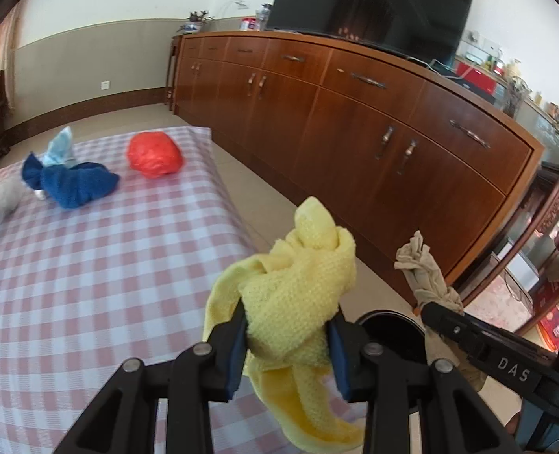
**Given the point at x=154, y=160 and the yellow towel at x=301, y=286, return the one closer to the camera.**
The yellow towel

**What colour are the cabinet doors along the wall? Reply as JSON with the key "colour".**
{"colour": "brown"}

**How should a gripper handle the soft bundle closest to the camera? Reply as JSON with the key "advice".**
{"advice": "Close the jaws on a thick, bunched part of the fabric and move it slowly so the loose end does not snag on the table edge."}

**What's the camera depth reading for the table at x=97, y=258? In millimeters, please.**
174 millimeters

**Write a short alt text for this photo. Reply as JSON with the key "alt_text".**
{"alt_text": "Bundled cloth near a black gripper beside a table with a checked covering, with a long curved cabinet behind"}

